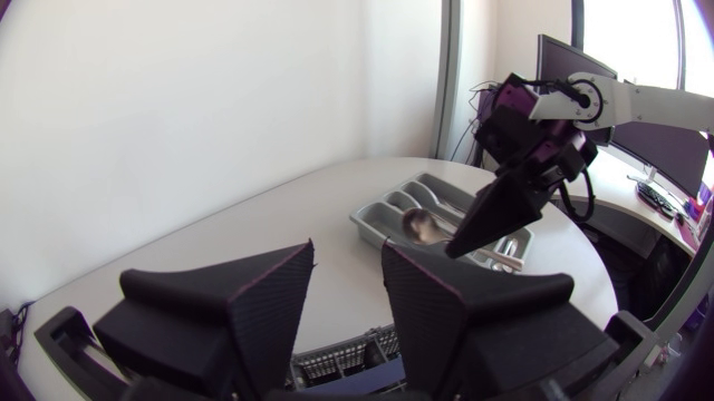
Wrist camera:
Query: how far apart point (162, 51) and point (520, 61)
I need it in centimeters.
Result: about 213.8 centimeters
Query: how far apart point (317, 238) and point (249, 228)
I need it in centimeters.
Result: about 17.4 centimeters
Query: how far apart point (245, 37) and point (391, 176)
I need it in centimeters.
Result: about 58.0 centimeters
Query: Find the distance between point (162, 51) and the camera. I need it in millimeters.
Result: about 391 millimeters
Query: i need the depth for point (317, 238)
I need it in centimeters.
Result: about 54.8 centimeters
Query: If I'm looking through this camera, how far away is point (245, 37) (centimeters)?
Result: about 51.4 centimeters
